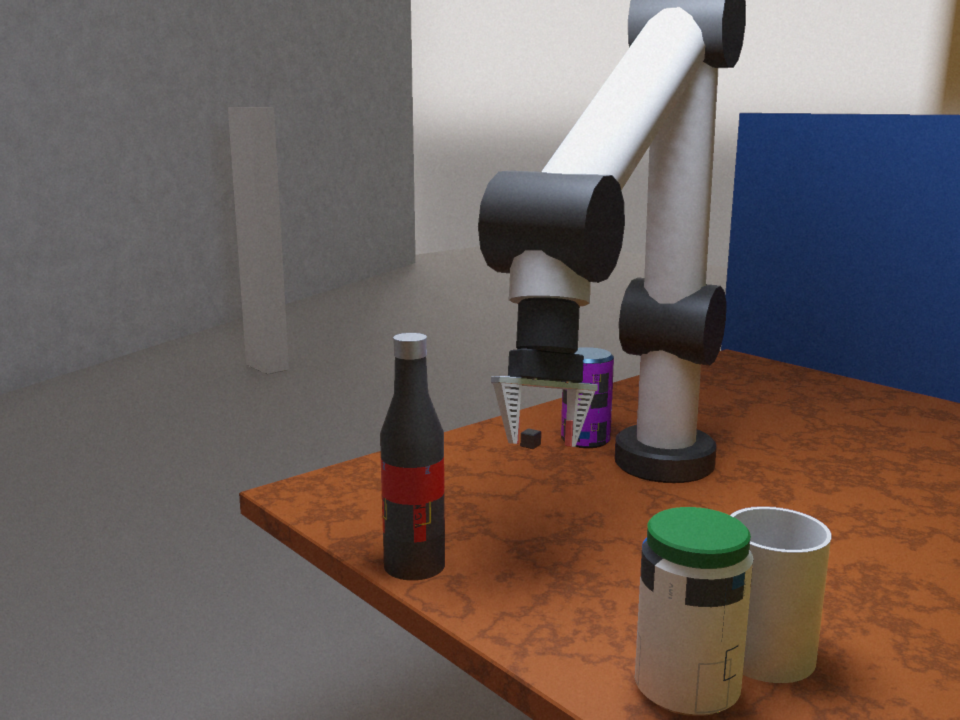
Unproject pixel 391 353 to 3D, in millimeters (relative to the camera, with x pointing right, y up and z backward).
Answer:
(-382, 28, -3914)

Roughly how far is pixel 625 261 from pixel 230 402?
11.791ft

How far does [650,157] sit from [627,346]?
22.2 centimetres

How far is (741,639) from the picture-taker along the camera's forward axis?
662 millimetres

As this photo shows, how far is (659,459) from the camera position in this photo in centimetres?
107.3

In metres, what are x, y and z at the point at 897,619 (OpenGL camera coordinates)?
(0.367, -0.228, -0.797)

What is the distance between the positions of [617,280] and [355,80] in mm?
1949

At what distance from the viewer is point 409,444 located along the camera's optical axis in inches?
32.38

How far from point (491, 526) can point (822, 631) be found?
34.6 cm

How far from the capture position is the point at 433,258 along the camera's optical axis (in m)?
6.31

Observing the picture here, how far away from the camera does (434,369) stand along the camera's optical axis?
12.073 feet

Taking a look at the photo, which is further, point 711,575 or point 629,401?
point 629,401

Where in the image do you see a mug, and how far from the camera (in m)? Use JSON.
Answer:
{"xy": [784, 593], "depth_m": 0.688}

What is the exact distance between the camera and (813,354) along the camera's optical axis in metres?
1.54

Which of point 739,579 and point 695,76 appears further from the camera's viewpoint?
point 695,76

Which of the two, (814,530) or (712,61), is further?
(712,61)

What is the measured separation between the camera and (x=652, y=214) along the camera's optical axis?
1.03m

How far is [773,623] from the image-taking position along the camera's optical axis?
0.70 m

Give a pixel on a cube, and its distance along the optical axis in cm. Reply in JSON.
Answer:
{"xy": [530, 438], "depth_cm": 118.4}
